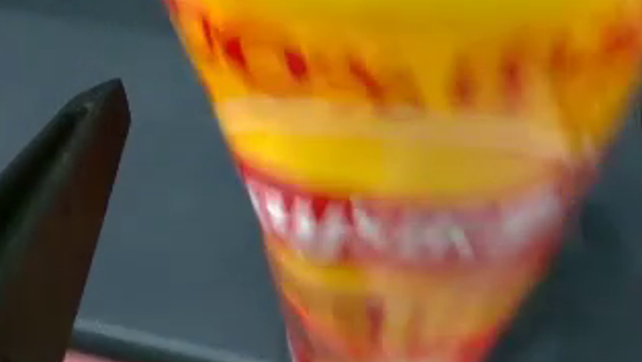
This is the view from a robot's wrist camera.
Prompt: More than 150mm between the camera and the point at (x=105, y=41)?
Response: Yes

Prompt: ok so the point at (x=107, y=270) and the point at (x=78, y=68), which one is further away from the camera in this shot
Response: The point at (x=78, y=68)

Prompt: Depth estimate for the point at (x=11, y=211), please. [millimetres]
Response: About 93mm

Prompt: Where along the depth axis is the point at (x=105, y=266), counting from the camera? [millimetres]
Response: About 234mm

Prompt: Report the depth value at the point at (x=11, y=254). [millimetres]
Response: About 86mm

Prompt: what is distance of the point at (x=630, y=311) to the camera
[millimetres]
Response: About 222mm

